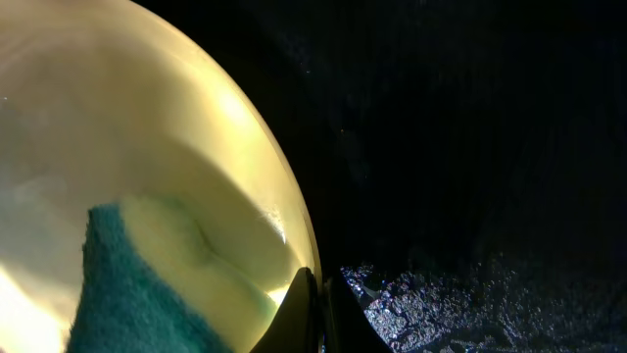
- Which is farther out, the spot at pixel (337, 327) or the wet tray floor at (470, 293)?
- The wet tray floor at (470, 293).
- The sponge at (128, 293) is how far from the camera?
- Approx. 86mm.
- Camera distance of the spot at pixel (80, 246)?
- Approx. 128mm.
- i need the depth for the spot at pixel (555, 35)
- Approx. 85mm.
- I'd like the distance from the camera to the spot at pixel (581, 88).
- Approx. 85mm.
